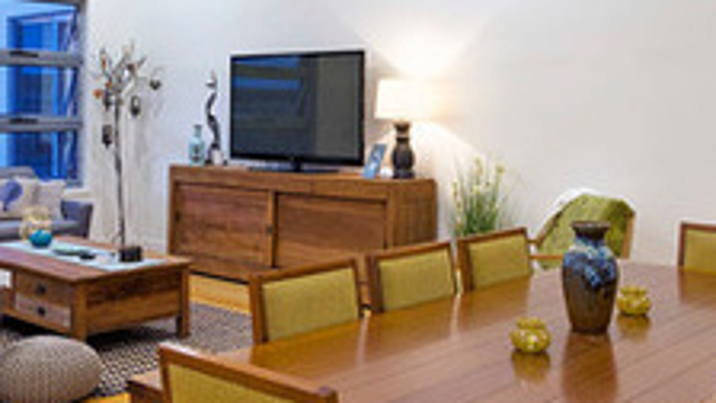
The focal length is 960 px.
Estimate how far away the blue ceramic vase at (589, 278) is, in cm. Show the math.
Edge pixels: (589, 220), (589, 335)
Real size ≈ 29.4 cm
Size in pixels = 335 - 220 = 115 px
Depth = focal length * real size / size in pixels = 960 * 29.4 / 115 = 245.4 cm
